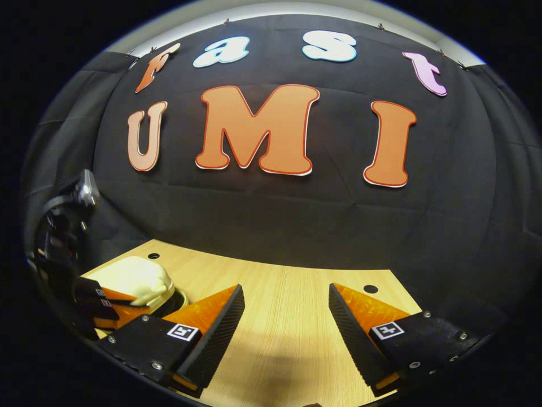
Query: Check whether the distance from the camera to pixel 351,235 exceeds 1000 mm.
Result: no
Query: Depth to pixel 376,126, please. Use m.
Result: 0.386 m or so.
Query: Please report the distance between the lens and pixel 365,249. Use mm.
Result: 530 mm, roughly.
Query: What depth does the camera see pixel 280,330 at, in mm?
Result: Approximately 316 mm.
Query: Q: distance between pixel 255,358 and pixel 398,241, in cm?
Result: Straight line: 56.3 cm.
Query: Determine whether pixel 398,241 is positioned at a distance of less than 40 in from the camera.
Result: yes
